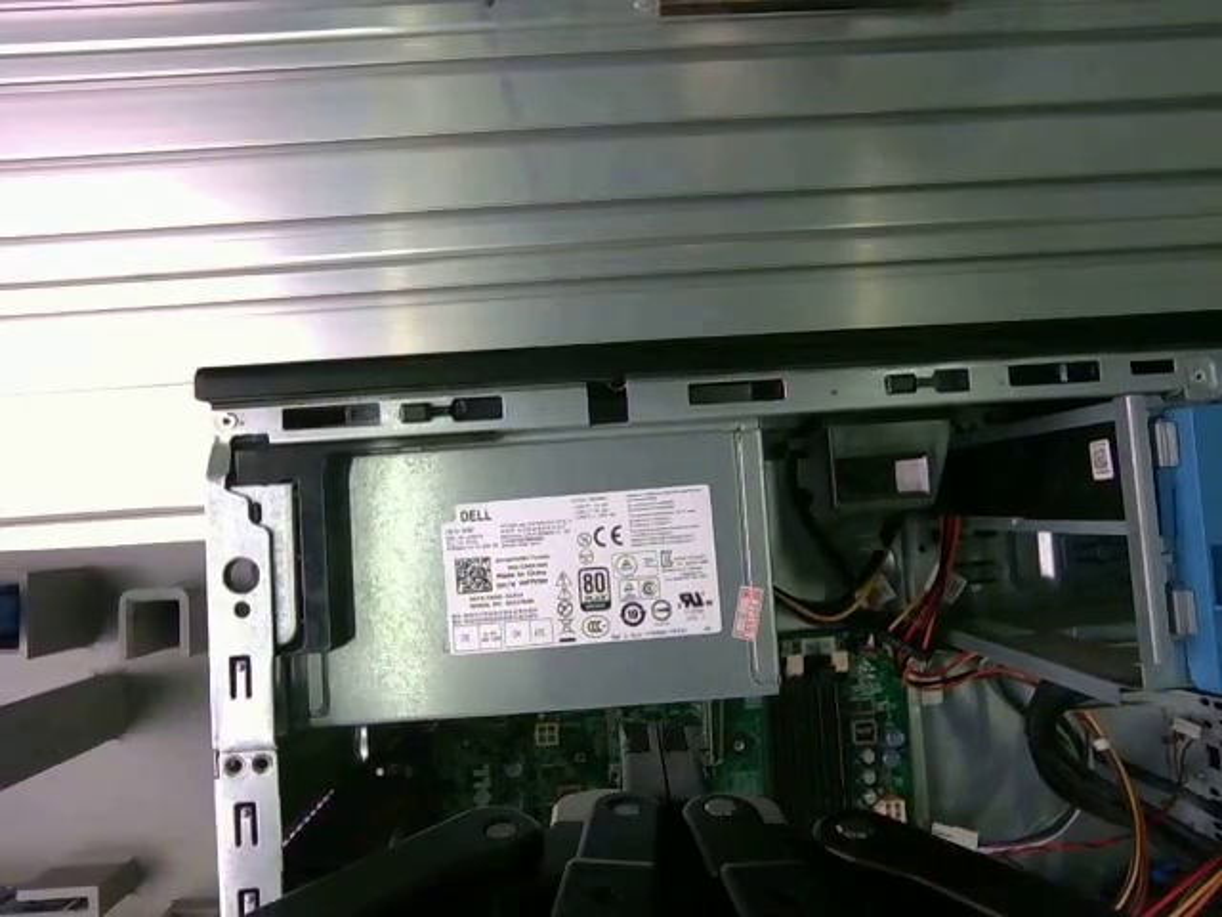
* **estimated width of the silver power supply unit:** 76 mm
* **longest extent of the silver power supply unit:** 118 mm
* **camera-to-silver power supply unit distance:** 215 mm
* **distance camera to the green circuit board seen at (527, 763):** 347 mm
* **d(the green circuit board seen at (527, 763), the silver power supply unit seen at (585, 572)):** 172 mm
